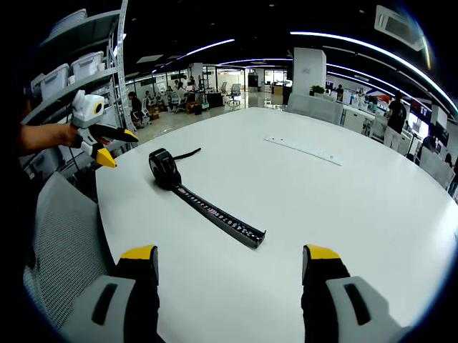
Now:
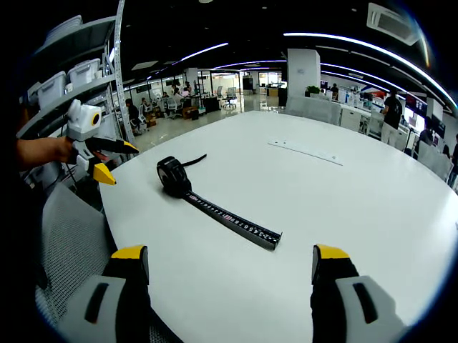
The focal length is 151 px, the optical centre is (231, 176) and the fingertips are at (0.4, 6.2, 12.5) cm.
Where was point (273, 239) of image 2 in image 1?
[256, 236]
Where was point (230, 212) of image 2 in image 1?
[215, 206]
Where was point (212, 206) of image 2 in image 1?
[198, 199]
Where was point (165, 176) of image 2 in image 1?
[156, 168]
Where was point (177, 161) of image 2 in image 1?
[167, 153]
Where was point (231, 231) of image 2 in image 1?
[215, 226]
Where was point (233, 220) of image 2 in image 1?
[218, 215]
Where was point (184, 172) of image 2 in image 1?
[174, 164]
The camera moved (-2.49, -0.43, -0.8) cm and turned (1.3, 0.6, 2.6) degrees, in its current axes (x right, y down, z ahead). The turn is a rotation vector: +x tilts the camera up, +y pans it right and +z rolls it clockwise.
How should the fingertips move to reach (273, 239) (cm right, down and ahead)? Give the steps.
Match in image 1: (256, 236)
Lens distortion: small
With the camera's turn undone = (256, 236) rotated by (-1.3, -0.6, -2.6) degrees = (257, 239)
Shift in x = 257 - 273 = -16 px
Pixels from centre = 257 - 231 = 26 px
Depth = (focal length * move right - pixels from centre * move ahead) / shift = (151 * (-2.49) - 26 * (-0.8)) / (-16) = (-375.99 - (-20.8)) / (-16) = -355.19 / (-16) = 22.2 cm
Right of the camera ≈ 6.7 cm
Down from the camera ≈ 10.0 cm
From the fingertips = (right, down, depth) - fingertips = (6.7, 10.0, 22.2) - (0.4, 6.2, 12.5) = (6.3, 3.8, 9.7) cm
If I closed now, would that point be between the fingertips? no
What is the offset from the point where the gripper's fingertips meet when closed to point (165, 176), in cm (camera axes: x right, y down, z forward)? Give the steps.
Match in image 1: (156, 168)
Lens distortion: too large to triangulate
Estimated depth ≈ 32.6 cm
Right of the camera ≈ -15.1 cm
Down from the camera ≈ 0.0 cm
From the fingertips = (right, down, depth) - fingertips = (-15.1, 0.0, 32.6) - (0.4, 6.2, 12.5) = (-15.5, -6.2, 20.1) cm
If I closed now, would that point be between the fingertips? no
